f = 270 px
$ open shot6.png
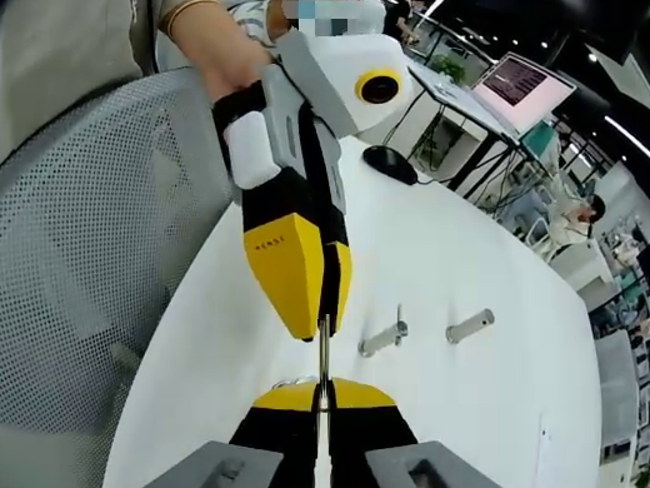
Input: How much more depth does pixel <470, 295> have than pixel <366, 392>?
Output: 26.0 centimetres
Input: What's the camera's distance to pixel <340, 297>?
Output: 12.6 centimetres
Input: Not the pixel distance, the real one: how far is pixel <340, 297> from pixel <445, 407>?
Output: 22.4 centimetres
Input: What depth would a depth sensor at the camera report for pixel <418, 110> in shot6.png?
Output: 170.5 centimetres
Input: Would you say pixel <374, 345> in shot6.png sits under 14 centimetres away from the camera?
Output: No
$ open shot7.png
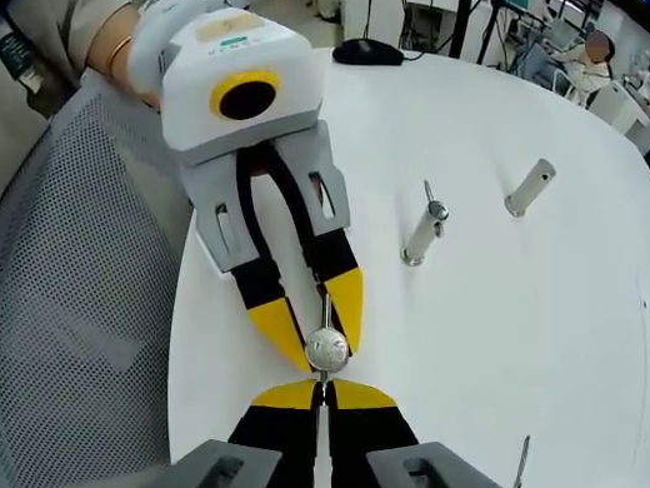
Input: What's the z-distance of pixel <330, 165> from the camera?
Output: 13.5 centimetres
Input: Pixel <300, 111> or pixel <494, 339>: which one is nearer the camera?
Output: Pixel <300, 111>
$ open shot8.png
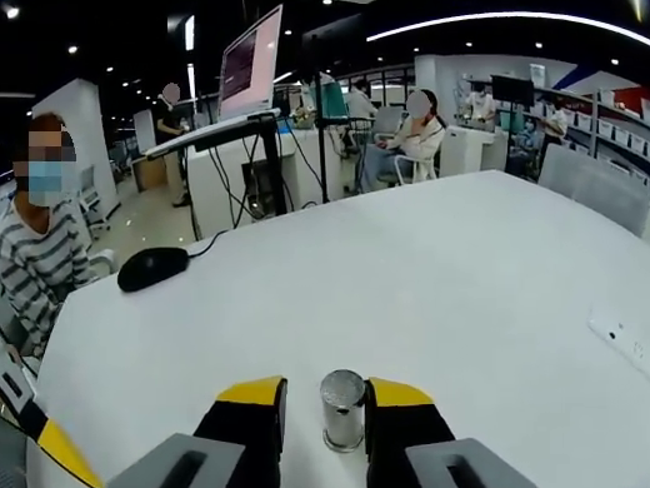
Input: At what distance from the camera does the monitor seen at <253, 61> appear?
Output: 46.0 centimetres
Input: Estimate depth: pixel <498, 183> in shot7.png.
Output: 22.5 centimetres
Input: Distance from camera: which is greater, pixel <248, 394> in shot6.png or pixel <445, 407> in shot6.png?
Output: Pixel <445, 407> in shot6.png
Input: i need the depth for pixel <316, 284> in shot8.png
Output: 27.0 centimetres
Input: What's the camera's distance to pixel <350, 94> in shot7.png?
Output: 29.3 centimetres
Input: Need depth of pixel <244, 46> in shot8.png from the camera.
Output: 48.6 centimetres
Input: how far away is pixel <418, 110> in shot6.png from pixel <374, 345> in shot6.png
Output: 195.3 centimetres
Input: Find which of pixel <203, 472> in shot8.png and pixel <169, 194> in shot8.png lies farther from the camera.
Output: Pixel <169, 194> in shot8.png
